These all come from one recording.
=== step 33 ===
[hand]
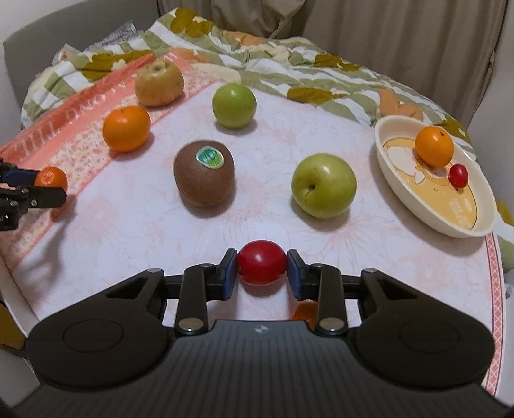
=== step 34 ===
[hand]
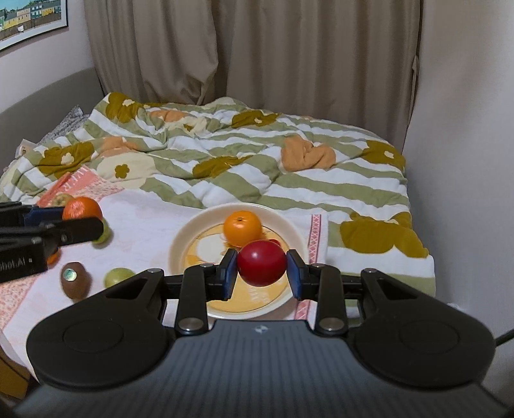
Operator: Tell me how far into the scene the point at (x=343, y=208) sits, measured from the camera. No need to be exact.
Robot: 67 centimeters.
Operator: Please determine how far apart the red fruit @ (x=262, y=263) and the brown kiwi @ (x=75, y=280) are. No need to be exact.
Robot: 32 centimeters.
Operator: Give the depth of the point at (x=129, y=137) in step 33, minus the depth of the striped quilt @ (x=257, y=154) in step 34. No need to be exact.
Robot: -63 centimeters.
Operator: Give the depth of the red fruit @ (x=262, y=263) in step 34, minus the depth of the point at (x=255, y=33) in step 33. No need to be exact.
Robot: -105 centimeters.
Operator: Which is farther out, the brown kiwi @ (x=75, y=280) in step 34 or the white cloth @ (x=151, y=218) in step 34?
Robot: The white cloth.
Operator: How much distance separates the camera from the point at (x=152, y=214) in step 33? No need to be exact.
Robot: 19 centimeters.
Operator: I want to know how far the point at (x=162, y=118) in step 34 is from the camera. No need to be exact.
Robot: 112 centimeters.
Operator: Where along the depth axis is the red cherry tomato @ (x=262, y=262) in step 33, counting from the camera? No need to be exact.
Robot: 13 centimeters.
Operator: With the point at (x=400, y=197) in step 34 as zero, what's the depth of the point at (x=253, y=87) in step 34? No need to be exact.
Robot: 64 centimeters.
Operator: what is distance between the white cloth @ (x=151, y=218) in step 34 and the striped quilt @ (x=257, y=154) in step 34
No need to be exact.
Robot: 51 centimeters.
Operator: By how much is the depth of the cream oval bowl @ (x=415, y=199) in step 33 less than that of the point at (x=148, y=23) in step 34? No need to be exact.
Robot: 88 centimeters.
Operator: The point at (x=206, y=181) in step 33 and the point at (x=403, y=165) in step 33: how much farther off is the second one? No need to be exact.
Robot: 8 centimeters.
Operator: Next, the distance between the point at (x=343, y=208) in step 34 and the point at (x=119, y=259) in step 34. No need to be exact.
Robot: 59 centimeters.
